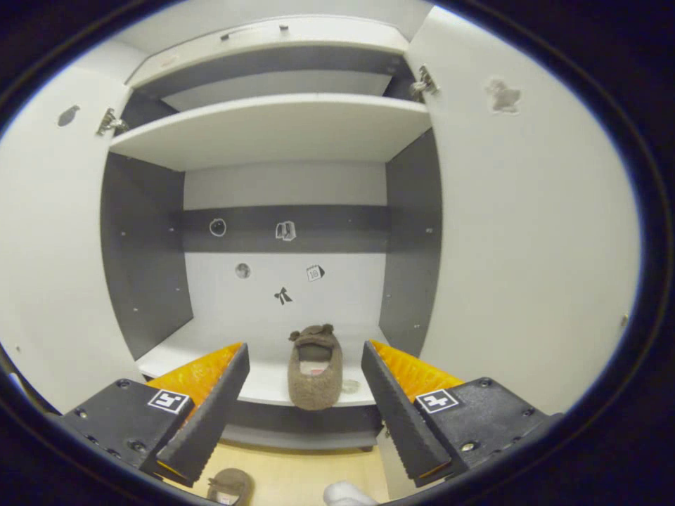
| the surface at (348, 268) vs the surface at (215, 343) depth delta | 13.4 centimeters |
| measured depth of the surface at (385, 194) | 51.6 centimeters |
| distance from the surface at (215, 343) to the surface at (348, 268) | 36.2 centimeters |
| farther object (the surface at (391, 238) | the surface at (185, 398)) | the surface at (391, 238) |
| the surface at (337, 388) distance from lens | 24.9 centimeters |
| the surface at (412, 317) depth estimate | 35.3 centimeters |
